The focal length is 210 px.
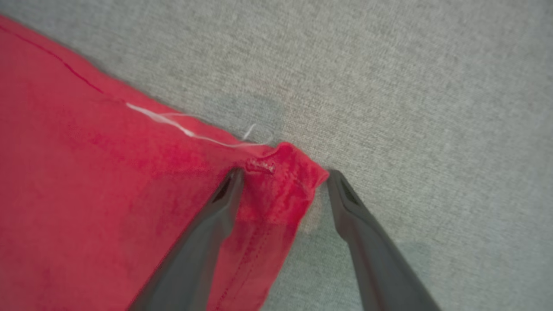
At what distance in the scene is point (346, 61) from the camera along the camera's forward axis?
9.4cm

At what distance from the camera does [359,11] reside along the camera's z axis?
92 millimetres

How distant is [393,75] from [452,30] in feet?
0.12

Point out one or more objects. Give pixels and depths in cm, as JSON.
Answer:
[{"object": "red cloth", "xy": [86, 172], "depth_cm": 9.2}]

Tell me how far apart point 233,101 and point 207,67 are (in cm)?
1.8

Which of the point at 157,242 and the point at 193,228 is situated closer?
the point at 193,228

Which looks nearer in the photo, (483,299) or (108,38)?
(108,38)

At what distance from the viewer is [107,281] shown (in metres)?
0.10

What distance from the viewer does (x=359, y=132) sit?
3.90 inches

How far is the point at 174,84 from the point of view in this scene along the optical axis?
0.293 ft

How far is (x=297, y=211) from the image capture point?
98mm

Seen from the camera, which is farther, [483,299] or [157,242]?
[483,299]

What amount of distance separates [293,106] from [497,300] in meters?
0.18

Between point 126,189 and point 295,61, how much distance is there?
0.09 m

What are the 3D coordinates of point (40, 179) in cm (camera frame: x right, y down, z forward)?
(-10.4, 1.1, 9.0)

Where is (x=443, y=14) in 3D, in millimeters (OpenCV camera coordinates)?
(80, -66, 96)

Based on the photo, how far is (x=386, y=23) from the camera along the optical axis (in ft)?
0.31

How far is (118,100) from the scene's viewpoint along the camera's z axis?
3.42 inches
